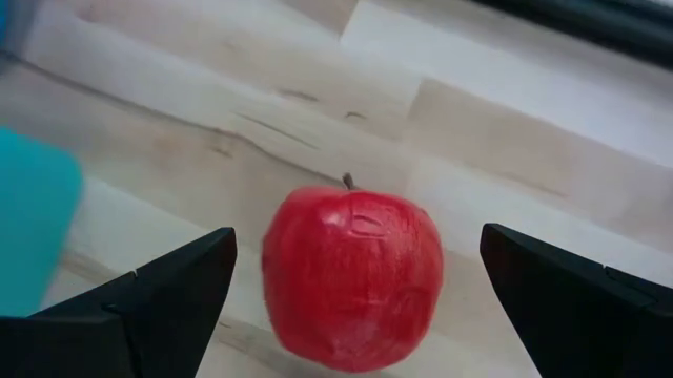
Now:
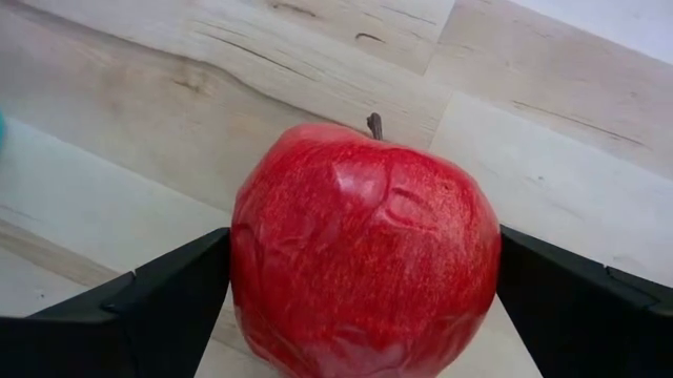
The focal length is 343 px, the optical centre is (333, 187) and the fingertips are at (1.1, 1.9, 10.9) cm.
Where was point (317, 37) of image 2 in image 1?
[317, 115]
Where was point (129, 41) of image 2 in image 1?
[177, 118]
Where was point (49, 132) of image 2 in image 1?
[115, 185]
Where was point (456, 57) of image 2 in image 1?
[421, 129]
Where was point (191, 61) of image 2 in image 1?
[223, 133]
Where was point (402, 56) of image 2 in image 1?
[380, 129]
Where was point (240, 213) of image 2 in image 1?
[266, 250]
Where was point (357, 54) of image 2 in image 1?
[346, 127]
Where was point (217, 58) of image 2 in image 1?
[241, 130]
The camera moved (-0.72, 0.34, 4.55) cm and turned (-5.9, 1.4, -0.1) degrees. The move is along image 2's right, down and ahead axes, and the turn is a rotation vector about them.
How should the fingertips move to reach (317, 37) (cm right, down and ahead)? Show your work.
Match in image 1: (317, 115)
Lens distortion: small
With the camera's turn undone = (317, 115) rotated by (5.9, -1.4, 0.1) degrees = (308, 77)
Parallax in y = 77 - 37 = 40 px
Pixels from centre = 77 - 187 = -110 px
Depth = (focal length * move down - pixels from centre * move ahead) / parallax = (343 * 0.34 - (-110) * 4.55) / 40 = (116.62 - (-500.5)) / 40 = 617.12 / 40 = 15.4 cm
Right of the camera = (x - centre x) * depth / focal length = (317 - 333) * 15.4 / 343 = -0.7 cm
Down from the camera = (y - centre y) * depth / focal length = (37 - 187) * 15.4 / 343 = -6.7 cm
Offset = (right, down, depth) - fingertips = (-0.7, -6.7, 15.4) - (1.1, 1.9, 10.9) = (-1.8, -8.6, 4.5) cm
Between the fingers? no
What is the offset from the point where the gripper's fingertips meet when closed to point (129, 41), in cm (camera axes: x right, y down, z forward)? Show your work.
Match in image 1: (177, 118)
Lens distortion: small
With the camera's turn undone = (177, 118) rotated by (5.9, -1.4, 0.1) degrees = (163, 79)
Parallax in y = 79 - 41 = 38 px
Pixels from centre = 79 - 187 = -108 px
Depth = (focal length * move down - pixels from centre * move ahead) / parallax = (343 * 0.34 - (-108) * 4.55) / 38 = (116.62 - (-491.4)) / 38 = 608.02 / 38 = 16.0 cm
Right of the camera = (x - centre x) * depth / focal length = (129 - 333) * 16.0 / 343 = -9.5 cm
Down from the camera = (y - centre y) * depth / focal length = (41 - 187) * 16.0 / 343 = -6.8 cm
Offset = (right, down, depth) - fingertips = (-9.5, -6.8, 16.0) - (1.1, 1.9, 10.9) = (-10.6, -8.7, 5.1) cm
Between the fingers? no
